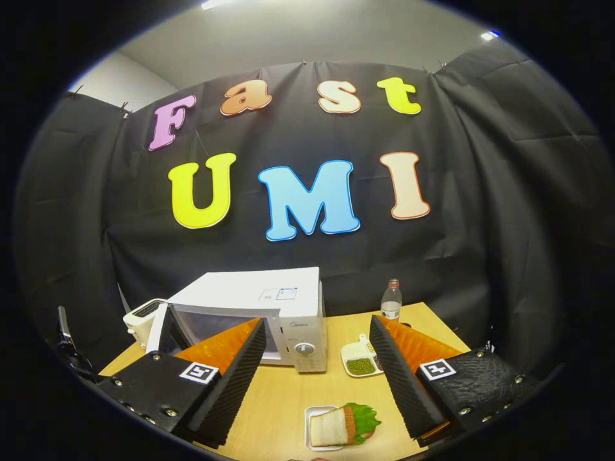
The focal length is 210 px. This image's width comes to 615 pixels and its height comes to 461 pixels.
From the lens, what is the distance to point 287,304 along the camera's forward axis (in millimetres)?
408

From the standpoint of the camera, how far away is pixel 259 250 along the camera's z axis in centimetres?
70.5

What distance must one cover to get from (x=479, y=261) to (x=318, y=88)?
1079 millimetres

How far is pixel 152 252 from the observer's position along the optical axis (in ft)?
2.268

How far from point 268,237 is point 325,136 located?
0.473 meters

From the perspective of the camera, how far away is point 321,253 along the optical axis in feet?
2.313

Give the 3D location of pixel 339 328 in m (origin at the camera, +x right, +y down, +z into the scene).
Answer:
(0.107, 0.375, 0.615)

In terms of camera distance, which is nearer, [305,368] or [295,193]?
[305,368]

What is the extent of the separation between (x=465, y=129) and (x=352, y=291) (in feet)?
3.108

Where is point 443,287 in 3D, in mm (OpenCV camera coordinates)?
(563, 265, 681)

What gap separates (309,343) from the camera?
0.374 m

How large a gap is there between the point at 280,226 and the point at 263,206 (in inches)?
3.87

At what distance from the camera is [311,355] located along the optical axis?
0.382 meters

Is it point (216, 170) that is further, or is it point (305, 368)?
point (216, 170)

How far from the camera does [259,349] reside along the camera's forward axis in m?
0.114

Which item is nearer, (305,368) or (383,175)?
(305,368)

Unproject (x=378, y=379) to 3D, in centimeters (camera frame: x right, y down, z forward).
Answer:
(16.5, 40.3, 34.1)

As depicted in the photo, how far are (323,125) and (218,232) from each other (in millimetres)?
601

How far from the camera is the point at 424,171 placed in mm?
679

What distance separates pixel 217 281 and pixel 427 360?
60.7cm

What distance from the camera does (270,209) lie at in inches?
27.45
